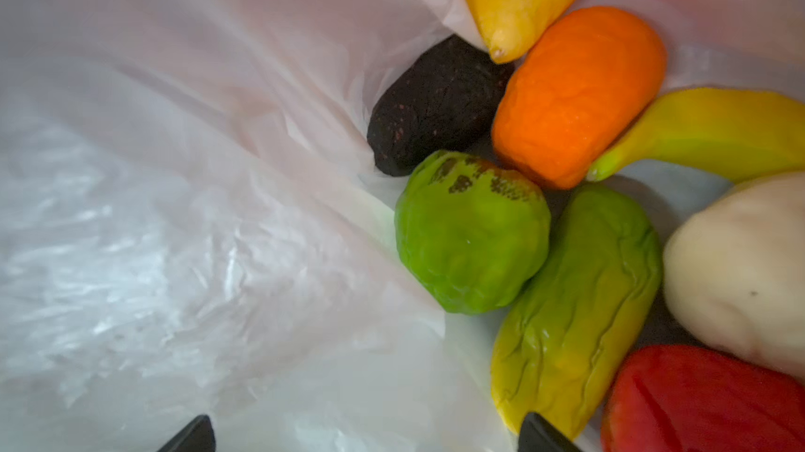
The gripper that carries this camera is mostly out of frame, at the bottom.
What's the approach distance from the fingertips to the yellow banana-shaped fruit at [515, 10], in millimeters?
Roughly 113 mm.
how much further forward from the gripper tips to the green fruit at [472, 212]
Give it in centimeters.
Roughly 7.7 cm.
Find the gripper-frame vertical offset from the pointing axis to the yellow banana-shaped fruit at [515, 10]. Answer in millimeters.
Up by 118 mm.
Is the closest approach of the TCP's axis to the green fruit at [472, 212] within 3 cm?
No.
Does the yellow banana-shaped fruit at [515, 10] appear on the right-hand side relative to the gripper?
Yes.
